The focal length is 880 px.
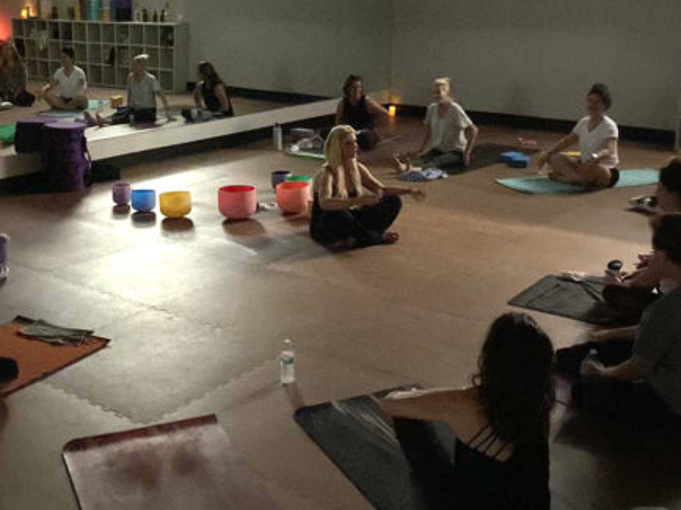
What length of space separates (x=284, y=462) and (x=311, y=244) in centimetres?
311

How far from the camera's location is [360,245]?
668 cm

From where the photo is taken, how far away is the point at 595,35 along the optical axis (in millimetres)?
10877

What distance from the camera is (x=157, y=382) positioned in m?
4.41

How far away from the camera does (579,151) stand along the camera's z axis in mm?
8800

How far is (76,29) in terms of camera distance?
1063 centimetres

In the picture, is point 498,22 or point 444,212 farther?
point 498,22

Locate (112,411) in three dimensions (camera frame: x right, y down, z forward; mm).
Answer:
(-1079, 739, 4114)

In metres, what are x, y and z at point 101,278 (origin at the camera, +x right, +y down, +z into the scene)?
(-1.63, 0.16, 5.87)

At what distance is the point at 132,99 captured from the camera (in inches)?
386

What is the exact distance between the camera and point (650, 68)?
1062 cm

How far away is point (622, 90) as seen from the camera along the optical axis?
35.8 ft

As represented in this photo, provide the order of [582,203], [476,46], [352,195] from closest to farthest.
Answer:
1. [352,195]
2. [582,203]
3. [476,46]

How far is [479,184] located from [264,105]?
3.95m

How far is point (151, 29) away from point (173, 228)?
16.7 ft

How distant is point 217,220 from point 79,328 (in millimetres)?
2453

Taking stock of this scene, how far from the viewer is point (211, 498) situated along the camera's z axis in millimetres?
3447

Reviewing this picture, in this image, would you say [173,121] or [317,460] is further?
[173,121]

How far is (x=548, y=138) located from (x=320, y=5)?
3.51 metres

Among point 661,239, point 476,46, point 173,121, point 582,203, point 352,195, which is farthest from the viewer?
point 476,46

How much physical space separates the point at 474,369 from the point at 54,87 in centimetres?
716

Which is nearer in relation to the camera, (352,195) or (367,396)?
(367,396)

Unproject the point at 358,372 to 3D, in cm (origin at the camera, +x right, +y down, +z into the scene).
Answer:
(9, 60, 458)
